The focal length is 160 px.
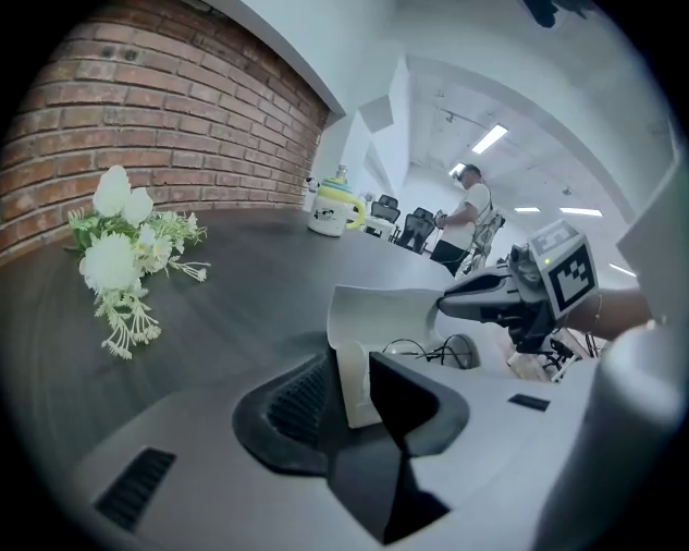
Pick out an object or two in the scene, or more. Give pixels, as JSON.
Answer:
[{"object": "base wall", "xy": [353, 379]}]

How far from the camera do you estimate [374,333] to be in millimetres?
157

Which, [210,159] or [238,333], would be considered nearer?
[238,333]

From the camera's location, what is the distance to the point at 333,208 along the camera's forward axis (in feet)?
1.488

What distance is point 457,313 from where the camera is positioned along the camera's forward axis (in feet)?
0.576

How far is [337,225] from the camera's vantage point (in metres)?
0.488

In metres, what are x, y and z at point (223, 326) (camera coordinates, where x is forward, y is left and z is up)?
(0.122, 0.106, -0.044)

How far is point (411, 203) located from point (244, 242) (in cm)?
535.9

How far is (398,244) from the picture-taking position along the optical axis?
9.429 ft

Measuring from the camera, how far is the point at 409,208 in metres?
4.674

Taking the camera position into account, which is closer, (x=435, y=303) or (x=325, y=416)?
(x=325, y=416)

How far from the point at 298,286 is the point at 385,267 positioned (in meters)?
0.247

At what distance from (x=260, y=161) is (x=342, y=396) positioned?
901mm

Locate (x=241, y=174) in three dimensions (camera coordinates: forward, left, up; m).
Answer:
(0.575, 0.446, 0.434)

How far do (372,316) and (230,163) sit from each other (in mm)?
768

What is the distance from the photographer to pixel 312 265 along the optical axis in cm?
28.6

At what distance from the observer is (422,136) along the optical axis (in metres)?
3.106

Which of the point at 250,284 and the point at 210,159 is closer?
the point at 250,284
